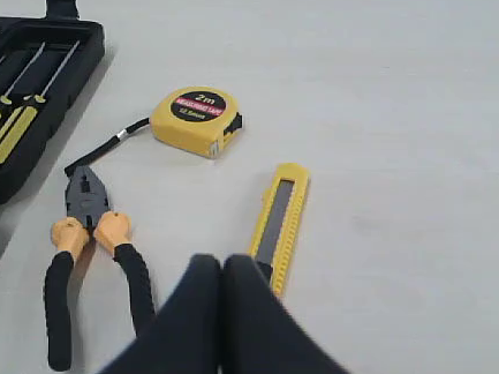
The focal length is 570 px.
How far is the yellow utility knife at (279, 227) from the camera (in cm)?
33.9
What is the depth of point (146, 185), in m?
0.379
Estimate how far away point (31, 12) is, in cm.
59.9
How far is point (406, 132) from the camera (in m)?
0.419
